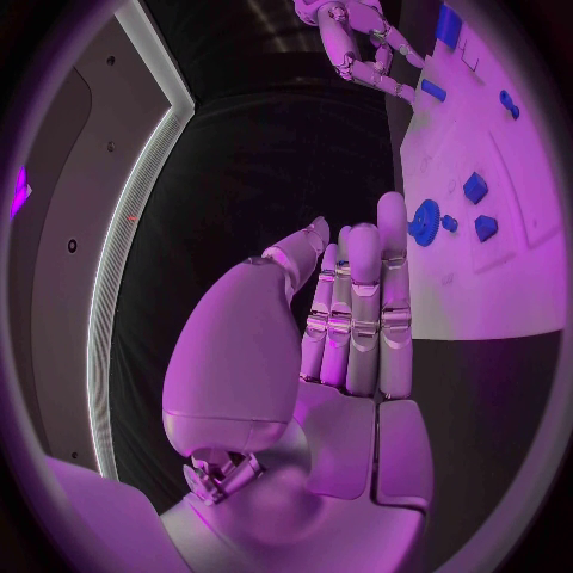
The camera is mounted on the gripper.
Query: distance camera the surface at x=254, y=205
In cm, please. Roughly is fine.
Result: approximately 70 cm
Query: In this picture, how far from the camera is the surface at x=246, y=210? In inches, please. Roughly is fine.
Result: approximately 28 in
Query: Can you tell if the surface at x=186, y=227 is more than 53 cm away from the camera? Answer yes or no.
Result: yes
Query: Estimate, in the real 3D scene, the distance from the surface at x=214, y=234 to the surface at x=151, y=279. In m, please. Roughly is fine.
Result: approximately 0.55 m
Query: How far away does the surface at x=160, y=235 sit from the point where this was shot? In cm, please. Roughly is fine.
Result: approximately 87 cm
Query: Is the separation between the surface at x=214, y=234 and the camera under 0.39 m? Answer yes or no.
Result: no
